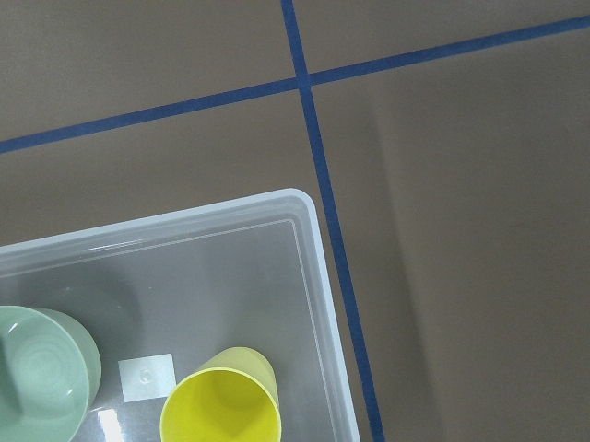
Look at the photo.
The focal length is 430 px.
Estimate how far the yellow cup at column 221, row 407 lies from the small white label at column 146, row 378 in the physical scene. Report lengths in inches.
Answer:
2.7 inches.
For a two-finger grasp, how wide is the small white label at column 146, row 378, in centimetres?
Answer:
4.4 centimetres.
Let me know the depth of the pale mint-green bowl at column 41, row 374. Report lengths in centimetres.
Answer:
35.2 centimetres.
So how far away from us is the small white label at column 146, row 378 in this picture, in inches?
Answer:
13.8 inches.
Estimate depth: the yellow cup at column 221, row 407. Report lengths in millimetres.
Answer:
338 millimetres.
